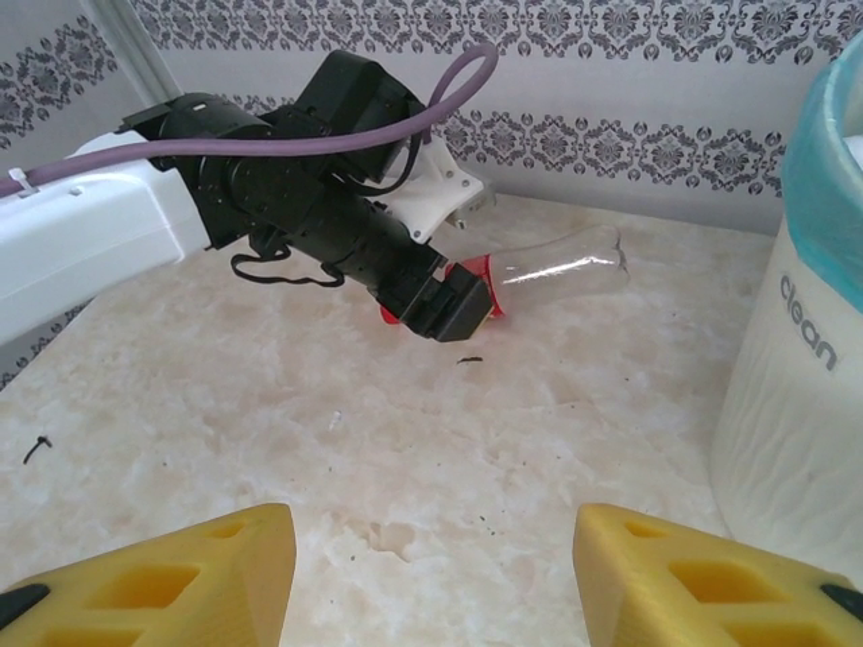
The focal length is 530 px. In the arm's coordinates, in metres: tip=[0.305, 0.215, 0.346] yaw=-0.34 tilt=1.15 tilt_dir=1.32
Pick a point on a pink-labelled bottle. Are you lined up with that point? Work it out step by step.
Pink-labelled bottle: at (583, 263)
Where the gripper would land if lowered vertically: below the picture
Gap right in the picture ≈ 0.092 m
Gap up in the picture ≈ 0.336 m
Picture right, in the arm's axes = (cos(yaw), sin(yaw)) = (cos(-0.34), sin(-0.34)) = (0.943, -0.333)
Picture up, in the arm's axes = (-sin(yaw), cos(yaw)) = (0.333, 0.943)
Move = gap right × picture right + gap up × picture up = 0.092 × (0.943, -0.333) + 0.336 × (0.333, 0.943) = (0.199, 0.286) m
Goal = tip + move = (0.305, 0.215) + (0.199, 0.286) = (0.504, 0.501) m
Length of the move = √(0.199² + 0.286²) = 0.348 m
Lined up (within 0.02 m)? 0.348 ≥ 0.02, so no
